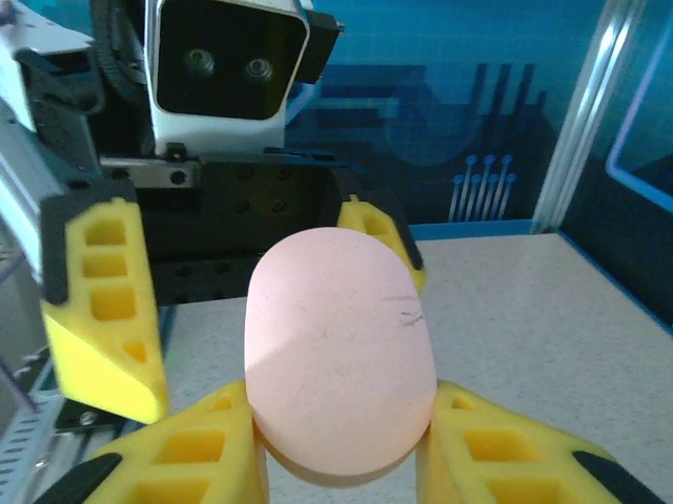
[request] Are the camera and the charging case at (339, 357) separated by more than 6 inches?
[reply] No.
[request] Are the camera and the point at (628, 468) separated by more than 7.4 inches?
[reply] Yes.
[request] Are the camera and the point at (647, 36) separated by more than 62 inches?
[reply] No.
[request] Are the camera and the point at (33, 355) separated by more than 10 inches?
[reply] Yes.
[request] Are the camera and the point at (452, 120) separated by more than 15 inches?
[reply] Yes.
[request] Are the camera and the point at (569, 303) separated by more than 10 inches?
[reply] Yes.
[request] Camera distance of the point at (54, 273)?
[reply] The camera is 4.2 inches from the point at (54, 273).
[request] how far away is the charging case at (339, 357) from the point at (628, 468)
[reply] About 19.5 inches.
